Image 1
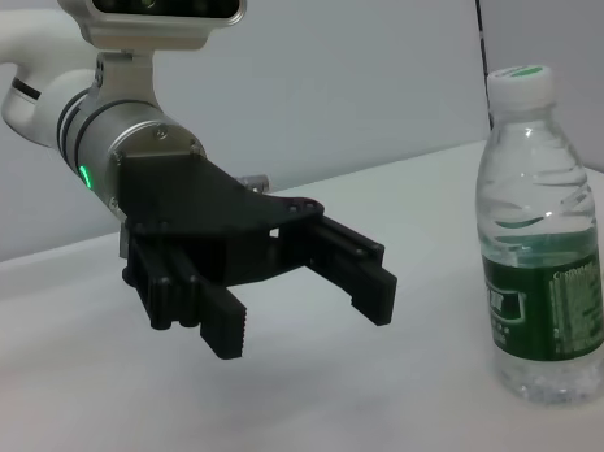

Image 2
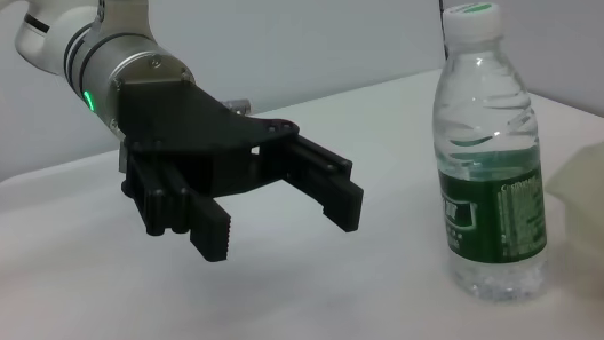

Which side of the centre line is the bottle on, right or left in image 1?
Right.

